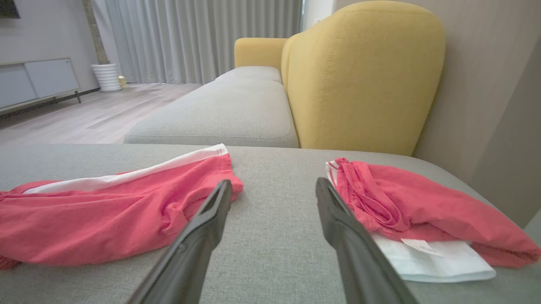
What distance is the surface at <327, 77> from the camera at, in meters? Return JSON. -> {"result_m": 0.506}
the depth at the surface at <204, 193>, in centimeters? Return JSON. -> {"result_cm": 24.8}
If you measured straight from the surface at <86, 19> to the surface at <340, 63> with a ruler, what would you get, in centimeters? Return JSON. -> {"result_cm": 392.9}
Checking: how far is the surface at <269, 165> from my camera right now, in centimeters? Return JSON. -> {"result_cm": 37.7}
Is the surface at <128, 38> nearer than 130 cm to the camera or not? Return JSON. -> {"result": false}
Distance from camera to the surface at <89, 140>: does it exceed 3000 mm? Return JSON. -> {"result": false}
